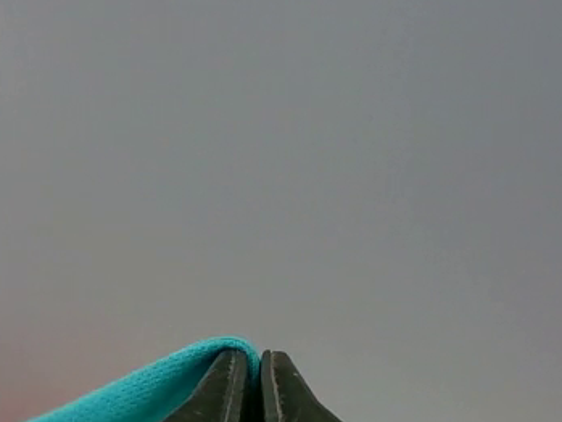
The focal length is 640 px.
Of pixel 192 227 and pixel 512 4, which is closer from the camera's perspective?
pixel 512 4

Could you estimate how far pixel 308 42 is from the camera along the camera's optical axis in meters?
0.595

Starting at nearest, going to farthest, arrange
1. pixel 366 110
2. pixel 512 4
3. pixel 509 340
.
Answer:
pixel 512 4, pixel 366 110, pixel 509 340

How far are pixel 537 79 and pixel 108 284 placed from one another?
52.6cm

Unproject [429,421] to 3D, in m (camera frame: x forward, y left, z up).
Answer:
(0.780, -0.186, -0.264)

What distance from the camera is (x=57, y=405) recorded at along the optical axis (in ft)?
2.993

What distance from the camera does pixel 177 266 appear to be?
74.5 cm

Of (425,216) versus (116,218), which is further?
(116,218)

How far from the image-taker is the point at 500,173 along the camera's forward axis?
24.22 inches

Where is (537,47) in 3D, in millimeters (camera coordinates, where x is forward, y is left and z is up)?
(559, -216, 137)

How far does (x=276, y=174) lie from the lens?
66.3 centimetres

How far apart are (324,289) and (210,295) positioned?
0.459 feet

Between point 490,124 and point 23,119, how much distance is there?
484 millimetres

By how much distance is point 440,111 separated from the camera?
0.600 meters

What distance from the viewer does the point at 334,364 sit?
2.515 ft

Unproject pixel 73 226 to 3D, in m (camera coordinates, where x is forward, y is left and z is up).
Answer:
(0.748, 0.248, -0.019)

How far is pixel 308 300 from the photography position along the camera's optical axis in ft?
2.394

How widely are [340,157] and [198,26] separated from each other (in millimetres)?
183

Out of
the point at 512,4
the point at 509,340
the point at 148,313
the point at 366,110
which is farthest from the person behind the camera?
the point at 148,313

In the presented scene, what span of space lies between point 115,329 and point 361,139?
0.414m

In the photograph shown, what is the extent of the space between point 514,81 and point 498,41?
0.039 meters

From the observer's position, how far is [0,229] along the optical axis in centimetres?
77.5
